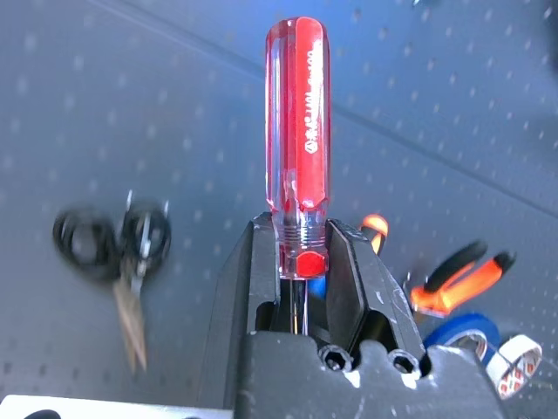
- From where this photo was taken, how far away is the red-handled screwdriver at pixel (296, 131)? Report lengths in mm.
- 109 mm
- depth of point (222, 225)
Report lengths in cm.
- 26.3 cm
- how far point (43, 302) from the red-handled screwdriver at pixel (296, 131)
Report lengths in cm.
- 25.0 cm
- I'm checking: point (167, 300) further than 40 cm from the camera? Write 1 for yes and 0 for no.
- 0
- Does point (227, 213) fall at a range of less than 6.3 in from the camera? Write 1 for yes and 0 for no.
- 0
